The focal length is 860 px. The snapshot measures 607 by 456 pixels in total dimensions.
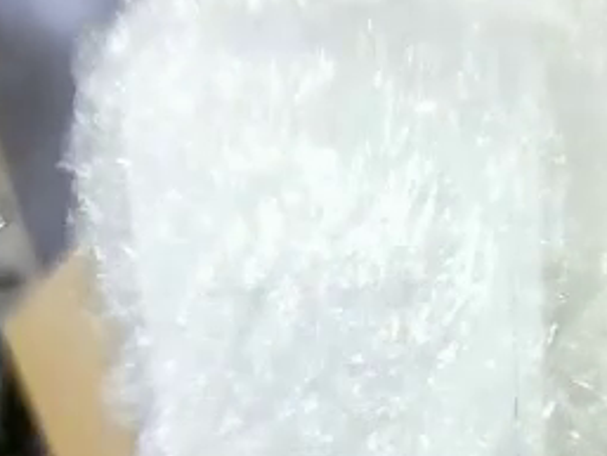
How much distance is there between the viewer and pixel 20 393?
1.723 metres

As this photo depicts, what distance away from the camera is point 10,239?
189.0 centimetres

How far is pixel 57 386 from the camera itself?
660mm

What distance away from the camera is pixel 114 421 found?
0.615 m

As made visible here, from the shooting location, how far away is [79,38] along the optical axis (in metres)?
1.817

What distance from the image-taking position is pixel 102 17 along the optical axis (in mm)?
1791
